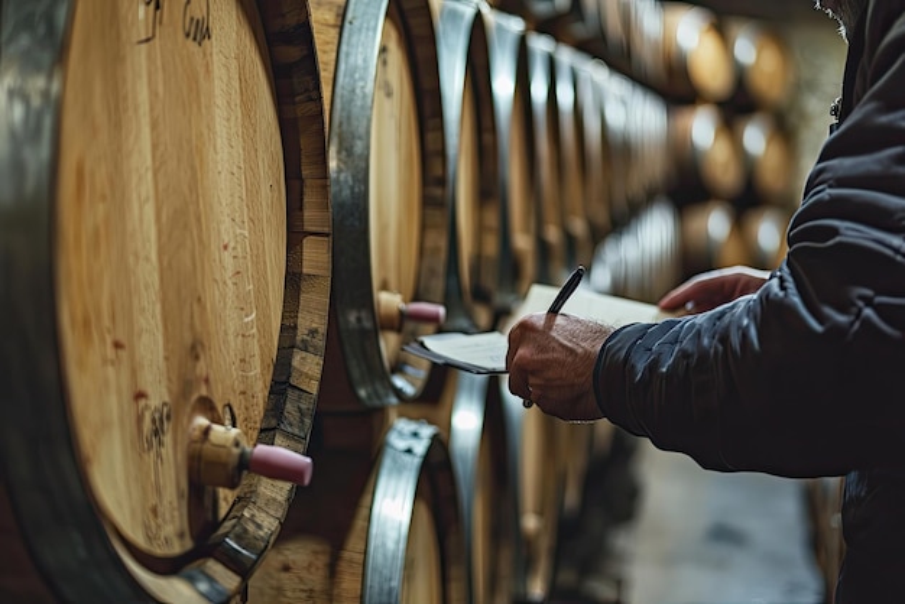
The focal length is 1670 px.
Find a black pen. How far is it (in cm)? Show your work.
Location: (560, 304)
Endpoints: (524, 405), (578, 265)
Apparent size = sqrt((578 - 524)**2 + (405 - 265)**2) = 150 px
Real size ~ 13.0 cm
Depth = focal length * real size / apparent size = 1670 * 13.0 / 150 = 144.7 cm
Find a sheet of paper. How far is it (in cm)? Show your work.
Location: (535, 301)
Endpoints: (408, 350), (657, 307)
Apparent size = sqrt((657 - 408)**2 + (350 - 307)**2) = 253 px
Real size ~ 23.9 cm
Depth = focal length * real size / apparent size = 1670 * 23.9 / 253 = 157.8 cm
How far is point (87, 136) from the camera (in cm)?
106.7
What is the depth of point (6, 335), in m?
0.997
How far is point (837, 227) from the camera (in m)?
1.227
